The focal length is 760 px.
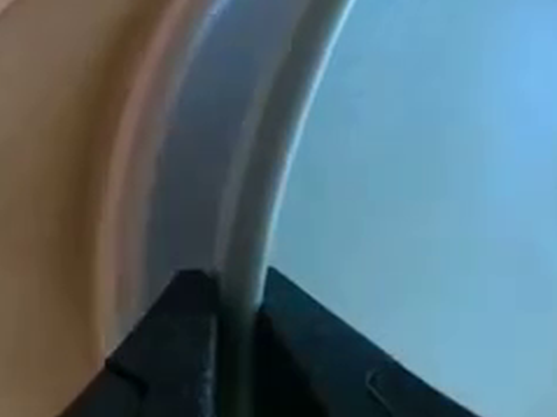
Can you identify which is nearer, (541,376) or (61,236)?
(61,236)

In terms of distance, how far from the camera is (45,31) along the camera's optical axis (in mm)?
141

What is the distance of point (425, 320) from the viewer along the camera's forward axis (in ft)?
0.502

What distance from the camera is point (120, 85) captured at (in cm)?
15.1

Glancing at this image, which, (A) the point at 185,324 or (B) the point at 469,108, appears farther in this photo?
(B) the point at 469,108

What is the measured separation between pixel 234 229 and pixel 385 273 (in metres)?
0.055

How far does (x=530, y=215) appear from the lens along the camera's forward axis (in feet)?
0.543

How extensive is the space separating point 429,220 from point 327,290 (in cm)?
2.7

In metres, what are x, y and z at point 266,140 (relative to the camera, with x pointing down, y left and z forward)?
(-0.008, 0.002, 0.094)

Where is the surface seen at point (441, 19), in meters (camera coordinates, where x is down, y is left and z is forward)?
(-0.033, -0.028, 0.136)

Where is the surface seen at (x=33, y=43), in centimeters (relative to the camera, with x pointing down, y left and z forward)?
(-3.2, 4.7, 13.9)

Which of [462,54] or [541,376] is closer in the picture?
[462,54]

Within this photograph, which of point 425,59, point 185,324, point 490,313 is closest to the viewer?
point 185,324

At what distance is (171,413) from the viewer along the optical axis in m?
0.065

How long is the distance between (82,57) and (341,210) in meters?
0.059

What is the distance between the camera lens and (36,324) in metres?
0.143

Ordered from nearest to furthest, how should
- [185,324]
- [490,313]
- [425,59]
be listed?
1. [185,324]
2. [425,59]
3. [490,313]

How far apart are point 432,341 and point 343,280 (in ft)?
0.097

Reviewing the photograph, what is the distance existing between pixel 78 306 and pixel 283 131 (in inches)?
2.91

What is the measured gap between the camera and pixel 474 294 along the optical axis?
6.33 inches

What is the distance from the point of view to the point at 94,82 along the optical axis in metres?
0.147

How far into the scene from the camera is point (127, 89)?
151mm

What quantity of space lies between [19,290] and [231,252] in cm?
6.4
